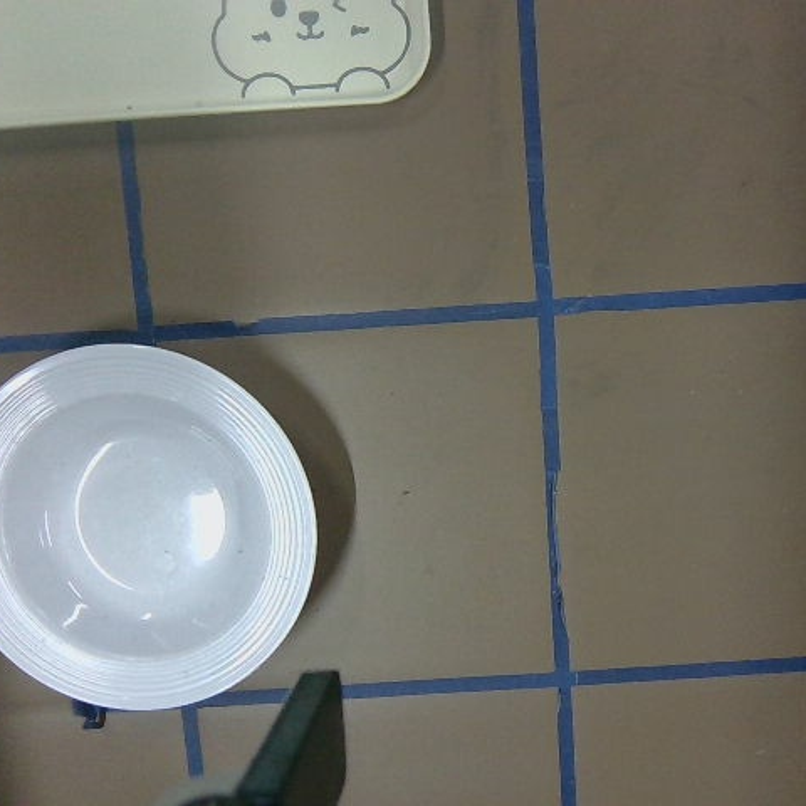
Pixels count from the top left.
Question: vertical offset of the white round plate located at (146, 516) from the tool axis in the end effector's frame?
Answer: 51 millimeters down

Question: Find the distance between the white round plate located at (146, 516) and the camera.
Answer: 493 millimeters

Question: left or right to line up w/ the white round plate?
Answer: left

